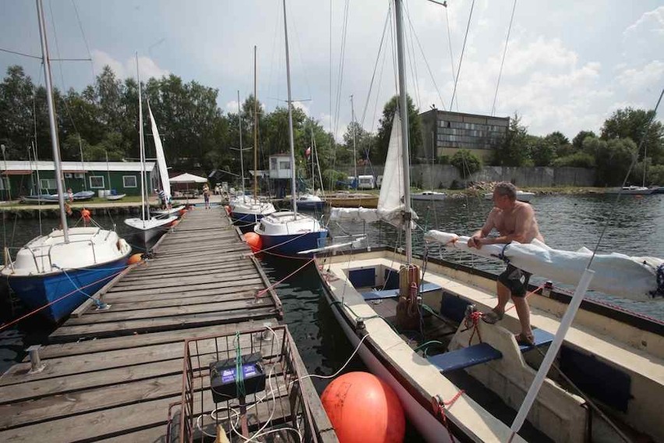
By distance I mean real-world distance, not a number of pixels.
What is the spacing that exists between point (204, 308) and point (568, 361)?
5.99 meters

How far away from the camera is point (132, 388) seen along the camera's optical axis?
151 inches

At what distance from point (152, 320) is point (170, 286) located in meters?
2.05

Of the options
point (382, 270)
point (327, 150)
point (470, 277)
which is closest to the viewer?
point (470, 277)

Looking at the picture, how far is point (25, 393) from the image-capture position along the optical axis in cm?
369

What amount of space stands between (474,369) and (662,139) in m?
76.4

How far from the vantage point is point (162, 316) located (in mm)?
5895

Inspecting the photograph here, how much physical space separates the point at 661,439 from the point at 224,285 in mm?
7505

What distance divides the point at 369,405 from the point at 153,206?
30494 millimetres

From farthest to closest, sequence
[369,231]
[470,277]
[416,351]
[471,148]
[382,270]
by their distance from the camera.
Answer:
[471,148] → [369,231] → [382,270] → [470,277] → [416,351]

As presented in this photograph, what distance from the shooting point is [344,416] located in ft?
12.1

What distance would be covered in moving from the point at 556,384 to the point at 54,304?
32.6 ft

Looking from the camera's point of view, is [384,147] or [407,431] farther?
[384,147]

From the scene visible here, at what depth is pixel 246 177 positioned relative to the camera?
184 feet

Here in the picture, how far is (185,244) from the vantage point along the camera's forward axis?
13.2 m

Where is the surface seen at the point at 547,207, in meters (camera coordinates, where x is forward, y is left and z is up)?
(35.50, -24.18, 1.62)

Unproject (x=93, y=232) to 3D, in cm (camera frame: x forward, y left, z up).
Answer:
(961, 725, -34)

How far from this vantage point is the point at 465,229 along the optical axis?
74.8 feet

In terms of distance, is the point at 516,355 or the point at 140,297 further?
the point at 140,297

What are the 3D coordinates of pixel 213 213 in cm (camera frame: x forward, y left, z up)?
(2356, 879, 61)

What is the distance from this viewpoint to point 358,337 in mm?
5062

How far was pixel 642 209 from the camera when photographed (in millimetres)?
31547

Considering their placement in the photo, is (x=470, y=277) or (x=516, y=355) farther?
(x=470, y=277)
